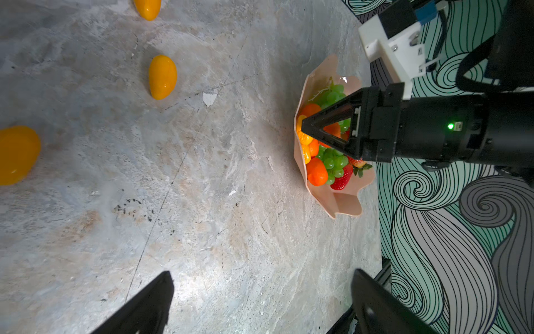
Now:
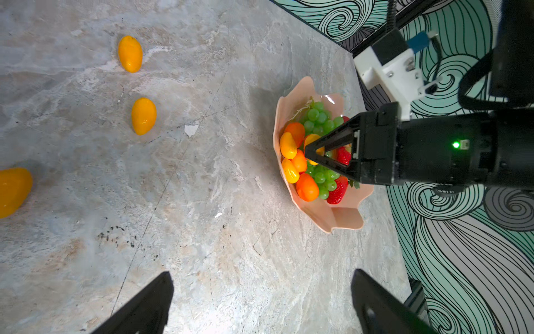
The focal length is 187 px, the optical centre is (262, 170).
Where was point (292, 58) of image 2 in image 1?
[313, 28]
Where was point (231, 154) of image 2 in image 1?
[247, 130]
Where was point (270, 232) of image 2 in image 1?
[277, 212]
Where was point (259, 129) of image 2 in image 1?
[275, 106]
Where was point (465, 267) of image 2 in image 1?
[431, 251]
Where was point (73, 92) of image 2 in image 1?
[79, 36]
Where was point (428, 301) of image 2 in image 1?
[393, 275]
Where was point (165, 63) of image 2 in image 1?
[184, 14]
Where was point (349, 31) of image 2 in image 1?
[370, 4]
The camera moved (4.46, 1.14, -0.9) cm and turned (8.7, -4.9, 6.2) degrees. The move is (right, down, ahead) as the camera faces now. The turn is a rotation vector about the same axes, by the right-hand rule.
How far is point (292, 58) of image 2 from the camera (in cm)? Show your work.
In image 1: (313, 28)
Lens distortion: small, but non-square pixels can throw off triangulation
Estimated depth ~ 41.6 cm
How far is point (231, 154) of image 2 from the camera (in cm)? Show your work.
In image 1: (247, 130)
Lens distortion: small
With the camera's turn undone = (247, 130) rotated by (-8.7, 4.9, -6.2) degrees = (261, 160)
Disparity in x = 261 - 231 = 30 px
Pixels from centre = 261 - 262 = -1 px
Depth = (focal length * move right - pixels from centre * move ahead) / disparity = (187 * 4.46 - (-1) * (-0.9)) / 30 = (834.02 - 0.9) / 30 = 833.12 / 30 = 27.8 cm
